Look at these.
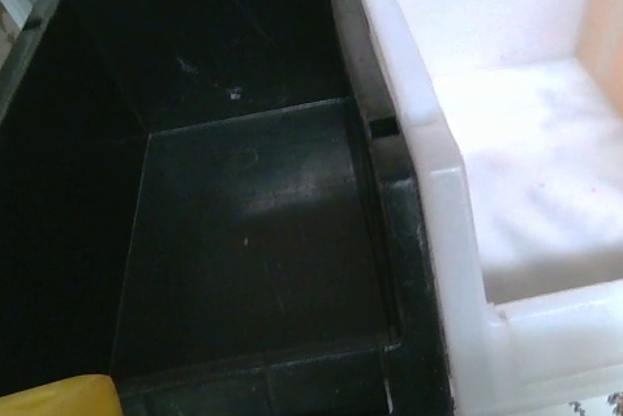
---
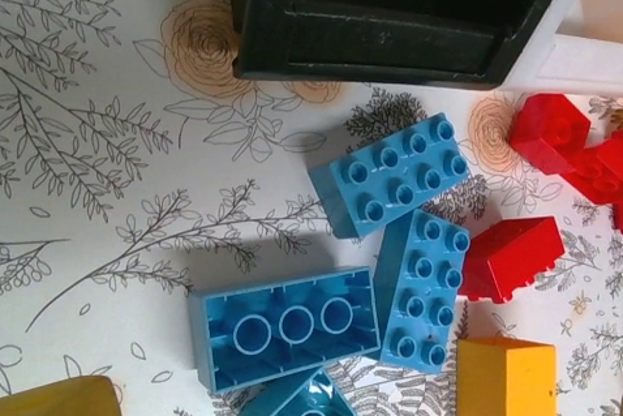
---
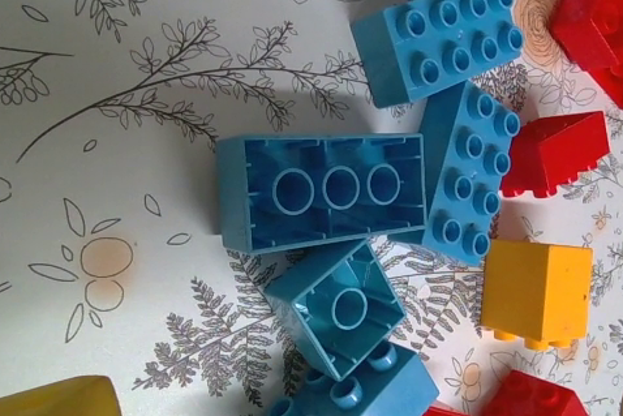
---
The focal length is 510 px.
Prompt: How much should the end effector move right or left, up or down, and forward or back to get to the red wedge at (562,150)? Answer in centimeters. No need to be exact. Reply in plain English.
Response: 8 cm to the right, 0 cm up and 12 cm forward from the fingertips.

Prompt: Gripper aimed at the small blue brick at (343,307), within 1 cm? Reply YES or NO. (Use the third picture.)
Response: NO

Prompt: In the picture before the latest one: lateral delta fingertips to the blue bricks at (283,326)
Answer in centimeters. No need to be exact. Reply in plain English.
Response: Should be 3 cm to the left.

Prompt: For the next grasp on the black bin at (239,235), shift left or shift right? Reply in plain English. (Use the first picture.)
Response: The black bin at (239,235)? left.

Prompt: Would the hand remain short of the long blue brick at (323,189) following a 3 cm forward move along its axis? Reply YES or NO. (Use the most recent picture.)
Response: YES

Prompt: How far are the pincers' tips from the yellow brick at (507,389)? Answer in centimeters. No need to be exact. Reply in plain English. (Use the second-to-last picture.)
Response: That's about 14 cm.

